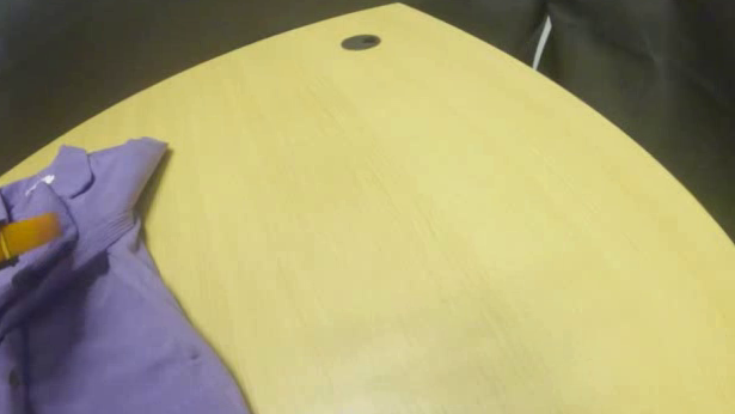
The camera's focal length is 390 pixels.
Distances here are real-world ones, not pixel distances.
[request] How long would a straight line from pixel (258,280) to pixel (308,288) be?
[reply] Pixel (258,280) and pixel (308,288) sit about 4.2 centimeters from each other.
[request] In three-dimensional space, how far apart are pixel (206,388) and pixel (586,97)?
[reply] The distance from pixel (206,388) to pixel (586,97) is 74.2 centimeters.
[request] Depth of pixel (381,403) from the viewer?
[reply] The estimated depth of pixel (381,403) from the camera is 19.9 centimeters.
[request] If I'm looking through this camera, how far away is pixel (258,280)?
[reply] The estimated depth of pixel (258,280) from the camera is 27.3 centimeters.
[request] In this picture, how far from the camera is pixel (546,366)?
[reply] The range from the camera to pixel (546,366) is 20.1 centimeters.
